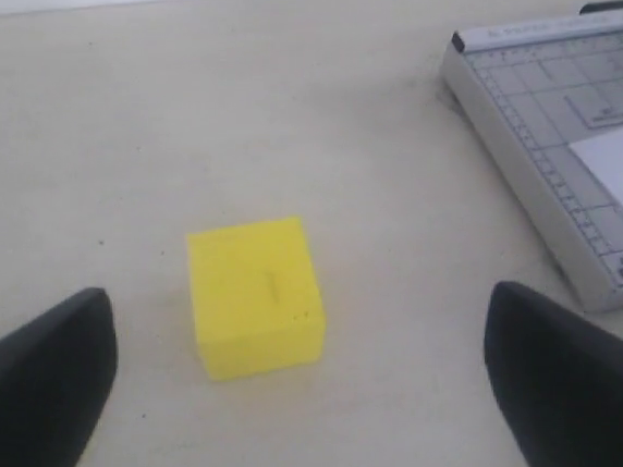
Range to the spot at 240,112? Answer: 401 mm
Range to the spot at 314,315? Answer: 250 mm
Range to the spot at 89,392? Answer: 97 mm
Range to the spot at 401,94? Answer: 420 mm
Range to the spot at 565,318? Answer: 94 mm
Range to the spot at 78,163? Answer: 365 mm
